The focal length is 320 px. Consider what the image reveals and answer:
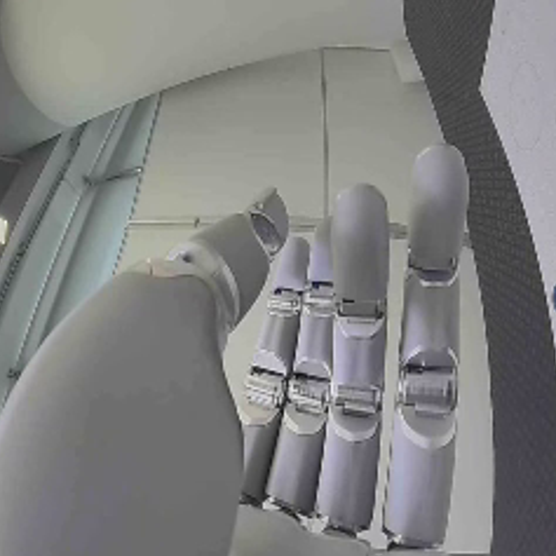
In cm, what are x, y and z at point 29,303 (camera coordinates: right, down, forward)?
(-142.2, 9.2, 142.7)

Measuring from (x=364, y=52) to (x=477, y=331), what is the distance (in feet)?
4.852

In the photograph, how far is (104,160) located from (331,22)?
1735mm

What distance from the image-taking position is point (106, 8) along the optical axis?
1033mm

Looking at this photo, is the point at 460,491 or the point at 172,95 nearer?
the point at 460,491

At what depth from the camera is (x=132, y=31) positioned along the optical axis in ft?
3.731

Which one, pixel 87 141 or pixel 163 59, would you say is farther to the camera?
pixel 87 141

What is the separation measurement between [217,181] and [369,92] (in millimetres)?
944

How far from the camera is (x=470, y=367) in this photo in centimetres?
102.5

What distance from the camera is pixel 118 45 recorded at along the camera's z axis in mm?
1168

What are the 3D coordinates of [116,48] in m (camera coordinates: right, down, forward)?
(-0.681, -0.867, 1.173)

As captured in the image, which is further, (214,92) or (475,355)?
(214,92)

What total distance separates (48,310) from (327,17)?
1.916 m

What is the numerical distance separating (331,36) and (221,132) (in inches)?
28.56

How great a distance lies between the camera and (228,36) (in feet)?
4.061

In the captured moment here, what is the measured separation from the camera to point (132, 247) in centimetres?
143.8

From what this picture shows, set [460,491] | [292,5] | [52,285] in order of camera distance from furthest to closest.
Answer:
[52,285], [292,5], [460,491]

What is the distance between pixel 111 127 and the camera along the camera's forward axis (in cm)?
220.1

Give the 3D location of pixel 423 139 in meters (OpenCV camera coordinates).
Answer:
(0.726, -0.540, 1.455)

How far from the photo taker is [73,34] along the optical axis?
3.511ft

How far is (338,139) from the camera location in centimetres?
153.0

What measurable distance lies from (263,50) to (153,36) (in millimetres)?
489

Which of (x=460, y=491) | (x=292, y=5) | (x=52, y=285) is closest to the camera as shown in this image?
(x=460, y=491)
